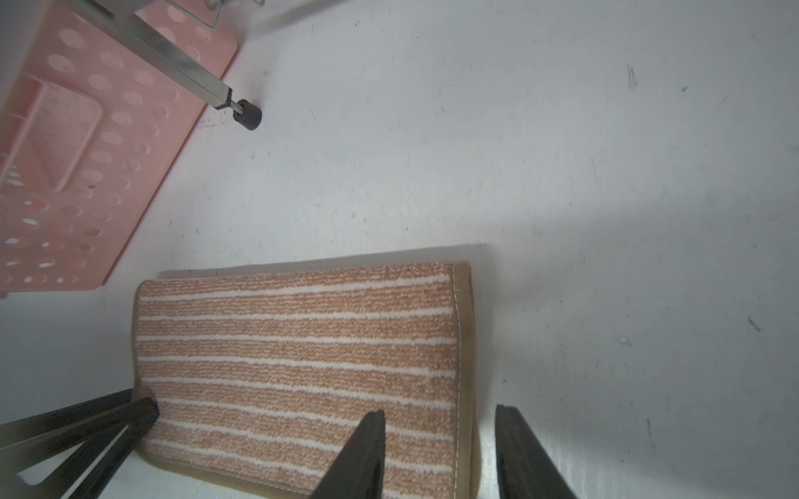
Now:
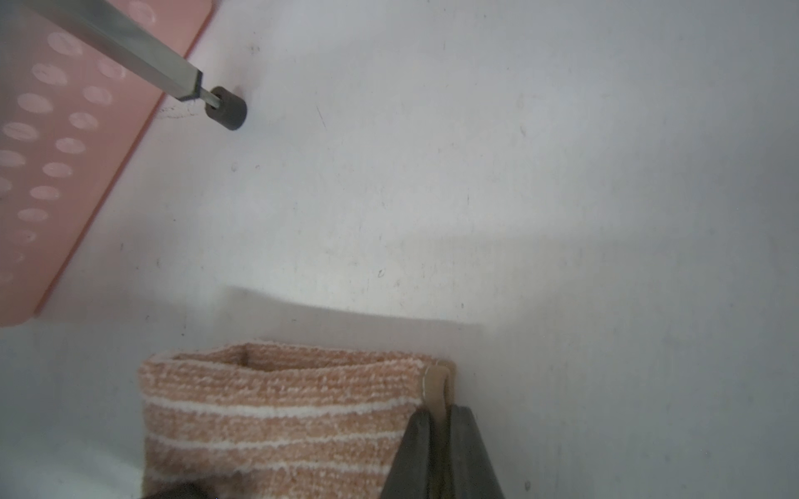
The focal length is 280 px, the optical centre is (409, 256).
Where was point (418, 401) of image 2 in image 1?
moved
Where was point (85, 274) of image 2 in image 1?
[143, 246]
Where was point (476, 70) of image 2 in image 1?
[414, 73]
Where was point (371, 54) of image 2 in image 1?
[346, 68]
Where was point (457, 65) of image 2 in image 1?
[402, 70]
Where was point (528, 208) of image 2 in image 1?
[447, 159]
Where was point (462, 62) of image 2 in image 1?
[405, 68]
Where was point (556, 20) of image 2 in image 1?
[463, 35]
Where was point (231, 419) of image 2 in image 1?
[250, 306]
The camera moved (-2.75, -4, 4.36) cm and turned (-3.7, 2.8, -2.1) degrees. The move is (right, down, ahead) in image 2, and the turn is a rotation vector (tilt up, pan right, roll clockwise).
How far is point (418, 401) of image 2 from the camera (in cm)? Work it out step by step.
In image 1: it moved, so can't triangulate
Depth ≈ 8.5 cm
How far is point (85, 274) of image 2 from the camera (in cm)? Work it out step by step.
In image 1: (143, 246)
Lens distortion: small
With the camera's turn undone = (143, 246) rotated by (3.7, -2.8, 2.1) degrees = (115, 216)
Shift in y = 216 - 274 = -58 px
Pixels from centre = 216 - 256 = -40 px
Depth = (focal length × move down - pixels from centre × move ahead) / shift = (280 × (-4) - (-40) × 4.36) / (-58) = (-1120 - (-174.4)) / (-58) = -945.6 / (-58) = 16.3 cm
